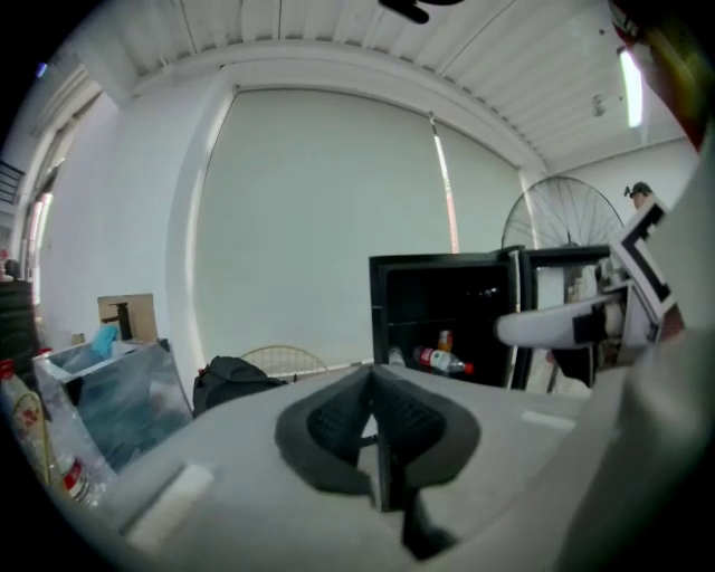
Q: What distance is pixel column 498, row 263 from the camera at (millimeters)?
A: Its depth is about 363 mm.
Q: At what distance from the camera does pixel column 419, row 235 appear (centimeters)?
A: Roughly 112.3 cm.
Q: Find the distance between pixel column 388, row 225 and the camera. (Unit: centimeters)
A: I'd say 105.1 cm.
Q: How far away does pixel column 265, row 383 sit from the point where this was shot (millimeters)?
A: Somewhere near 545 mm.
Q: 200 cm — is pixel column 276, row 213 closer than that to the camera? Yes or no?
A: Yes
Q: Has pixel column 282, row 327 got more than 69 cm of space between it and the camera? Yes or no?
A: Yes
